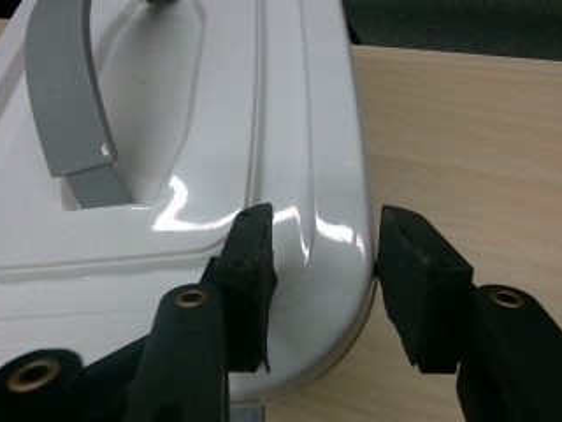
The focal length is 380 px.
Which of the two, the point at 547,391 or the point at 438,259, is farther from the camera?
the point at 438,259

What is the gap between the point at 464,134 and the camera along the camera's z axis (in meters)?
0.276

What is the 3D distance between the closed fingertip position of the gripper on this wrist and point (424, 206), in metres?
0.165

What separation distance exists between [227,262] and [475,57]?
12.73 inches

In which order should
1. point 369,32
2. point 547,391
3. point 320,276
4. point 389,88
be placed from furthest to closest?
point 369,32
point 389,88
point 320,276
point 547,391

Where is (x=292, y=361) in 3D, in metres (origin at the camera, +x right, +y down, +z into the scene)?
(0.003, 0.038, 0.096)

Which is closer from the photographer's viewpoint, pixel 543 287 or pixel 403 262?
pixel 403 262

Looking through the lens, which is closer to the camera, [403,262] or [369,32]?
[403,262]

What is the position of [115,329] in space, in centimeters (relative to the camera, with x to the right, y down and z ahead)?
(-5.2, 3.7, 12.1)

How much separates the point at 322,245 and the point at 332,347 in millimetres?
31

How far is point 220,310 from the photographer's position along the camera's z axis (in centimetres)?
6.7

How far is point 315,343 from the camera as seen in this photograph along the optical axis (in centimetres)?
9.7

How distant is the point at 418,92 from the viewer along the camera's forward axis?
30.2cm

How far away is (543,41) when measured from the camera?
1.150m

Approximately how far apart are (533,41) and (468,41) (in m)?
0.190

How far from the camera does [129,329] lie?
0.120m

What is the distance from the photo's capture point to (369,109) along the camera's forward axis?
0.987 feet

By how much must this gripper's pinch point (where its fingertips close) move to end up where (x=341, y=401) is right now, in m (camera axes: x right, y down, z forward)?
(0.021, 0.094, 0.092)

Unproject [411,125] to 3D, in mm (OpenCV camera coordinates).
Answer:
(100, -65, 287)

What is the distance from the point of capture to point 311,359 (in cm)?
9.6

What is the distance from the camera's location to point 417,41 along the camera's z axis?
48.92 inches

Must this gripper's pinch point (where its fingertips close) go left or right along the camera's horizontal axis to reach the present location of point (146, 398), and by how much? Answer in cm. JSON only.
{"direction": "left", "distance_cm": 3.0}

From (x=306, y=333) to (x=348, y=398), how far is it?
0.129 meters

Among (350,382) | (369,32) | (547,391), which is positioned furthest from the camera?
(369,32)

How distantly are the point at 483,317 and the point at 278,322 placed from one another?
2.09 inches

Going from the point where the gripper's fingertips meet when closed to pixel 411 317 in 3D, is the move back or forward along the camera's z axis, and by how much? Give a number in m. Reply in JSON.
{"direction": "back", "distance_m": 0.033}

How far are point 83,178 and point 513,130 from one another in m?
0.280
